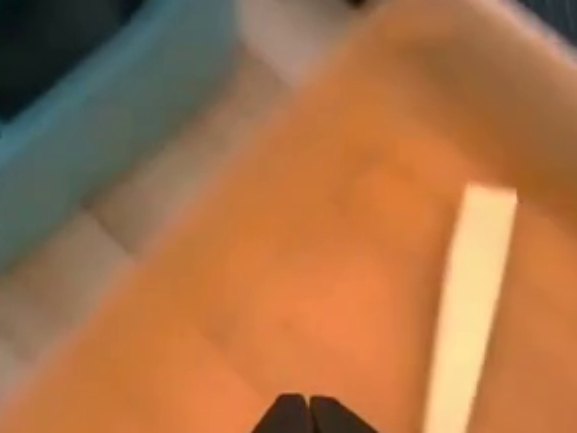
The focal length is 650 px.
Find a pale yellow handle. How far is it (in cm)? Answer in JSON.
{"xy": [467, 325], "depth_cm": 21.6}
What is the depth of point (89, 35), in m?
0.243
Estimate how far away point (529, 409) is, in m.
0.218
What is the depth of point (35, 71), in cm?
24.2
